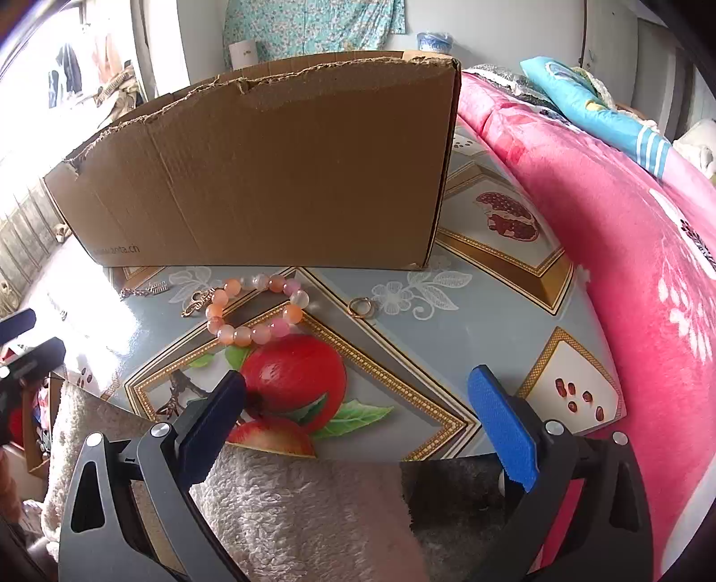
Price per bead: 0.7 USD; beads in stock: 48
### Looking at this photo, what's the depth of the torn cardboard box near [268, 170]?
I'd say 11.1 centimeters.

### Would you say the tablecloth near [447, 340] sits under 6 centimeters away from the camera? Reply YES or NO.
NO

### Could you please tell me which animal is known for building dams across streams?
The beaver

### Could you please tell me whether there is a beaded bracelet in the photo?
Yes, there is a beaded bracelet in the photo.

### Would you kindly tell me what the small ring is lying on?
The patterned table surface

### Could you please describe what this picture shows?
A gripper's two fingers, one with a blue pad, reach toward a table with a fruit pattern, where a beaded bracelet and a small ring lie in front of a brown cardboard box, with pink bedding to the right.

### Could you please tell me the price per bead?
The price per bead is 0.7 USD.

